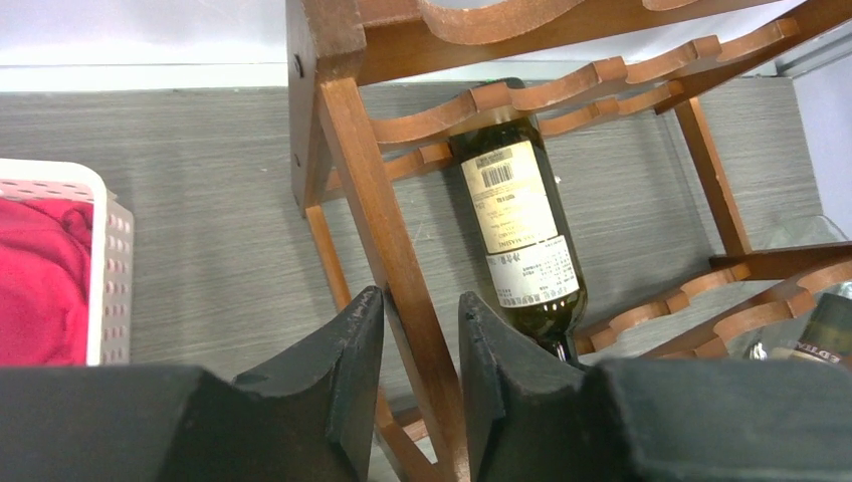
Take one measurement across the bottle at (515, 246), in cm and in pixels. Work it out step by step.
True span ≈ 6.9 cm
Edge pixels: (485, 256), (568, 230)
Span in pixels = √((568 - 485)² + (256 - 230)²) = 87 px
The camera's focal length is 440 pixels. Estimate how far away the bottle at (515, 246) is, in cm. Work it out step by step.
Distance = focal length × true span / span in pixels = 440 × 6.9 / 87 = 34.9 cm
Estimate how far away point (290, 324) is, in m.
0.36
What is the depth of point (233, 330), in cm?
34.2
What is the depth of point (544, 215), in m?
0.34
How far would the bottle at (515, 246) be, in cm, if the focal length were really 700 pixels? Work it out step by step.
Distance = focal length × true span / span in pixels = 700 × 6.9 / 87 = 55.5 cm
